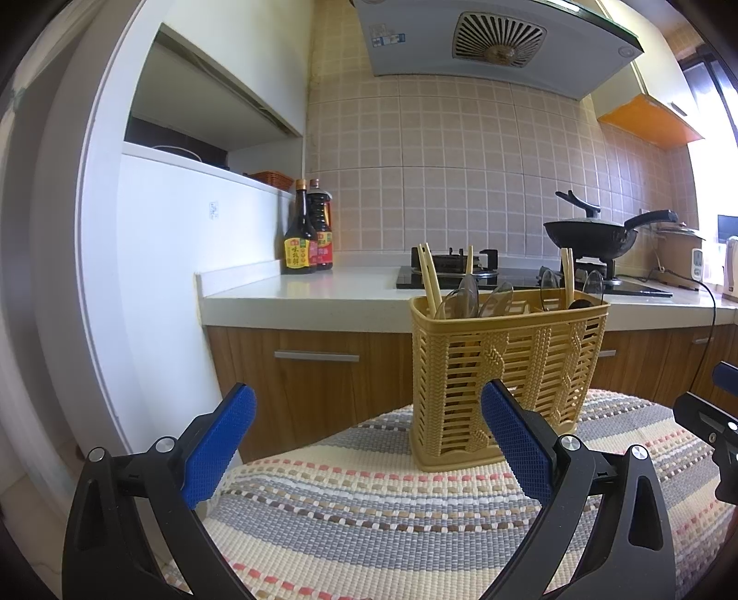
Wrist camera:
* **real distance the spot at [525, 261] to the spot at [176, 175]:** 103.9cm.
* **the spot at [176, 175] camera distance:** 35.4cm.
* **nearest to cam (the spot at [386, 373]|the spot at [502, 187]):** The spot at [386, 373].
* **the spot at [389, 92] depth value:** 83.7cm.
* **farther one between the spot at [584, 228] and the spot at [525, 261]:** The spot at [525, 261].
